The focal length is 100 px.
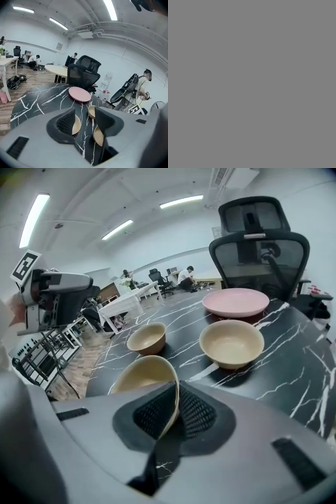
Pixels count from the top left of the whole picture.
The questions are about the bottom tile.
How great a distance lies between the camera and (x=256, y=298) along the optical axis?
0.28m

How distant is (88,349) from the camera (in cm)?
237.4

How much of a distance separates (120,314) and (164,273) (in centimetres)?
317.9

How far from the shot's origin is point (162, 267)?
146.38 inches

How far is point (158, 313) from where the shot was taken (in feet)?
1.66

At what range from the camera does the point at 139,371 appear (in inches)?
6.43

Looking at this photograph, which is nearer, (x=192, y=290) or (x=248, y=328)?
(x=248, y=328)

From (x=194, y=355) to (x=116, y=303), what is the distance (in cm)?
152.8

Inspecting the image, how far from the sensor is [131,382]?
0.524 ft

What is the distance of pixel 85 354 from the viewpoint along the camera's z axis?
2.19 metres

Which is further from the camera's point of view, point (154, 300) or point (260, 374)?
point (154, 300)

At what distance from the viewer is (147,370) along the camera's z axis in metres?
0.16

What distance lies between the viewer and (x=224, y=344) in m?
0.20

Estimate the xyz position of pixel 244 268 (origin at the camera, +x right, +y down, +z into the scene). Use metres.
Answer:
(0.398, -0.360, 0.374)

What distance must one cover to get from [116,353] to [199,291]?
3147 millimetres

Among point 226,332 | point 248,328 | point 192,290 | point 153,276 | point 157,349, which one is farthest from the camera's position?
point 153,276

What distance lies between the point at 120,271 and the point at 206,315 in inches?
210.64

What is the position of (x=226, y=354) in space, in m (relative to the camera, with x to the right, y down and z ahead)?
(0.119, 0.038, 0.181)

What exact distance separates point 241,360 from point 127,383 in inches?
8.28

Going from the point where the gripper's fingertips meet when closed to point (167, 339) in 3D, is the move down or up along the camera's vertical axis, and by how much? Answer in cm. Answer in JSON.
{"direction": "up", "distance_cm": 4.0}

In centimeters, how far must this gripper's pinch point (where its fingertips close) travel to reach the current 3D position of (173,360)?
12.3

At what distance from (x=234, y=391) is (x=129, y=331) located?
44.2 centimetres

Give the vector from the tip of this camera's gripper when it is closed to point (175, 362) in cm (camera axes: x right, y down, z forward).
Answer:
(1.4, 1.0, 11.5)

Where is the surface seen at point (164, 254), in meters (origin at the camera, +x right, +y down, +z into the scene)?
(-0.180, -3.279, 3.352)

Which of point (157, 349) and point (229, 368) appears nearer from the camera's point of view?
point (229, 368)

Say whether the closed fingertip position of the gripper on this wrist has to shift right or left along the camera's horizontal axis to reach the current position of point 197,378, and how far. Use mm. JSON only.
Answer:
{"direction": "right", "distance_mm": 51}

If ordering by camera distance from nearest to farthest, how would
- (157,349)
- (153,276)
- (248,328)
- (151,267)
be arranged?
(248,328), (157,349), (153,276), (151,267)
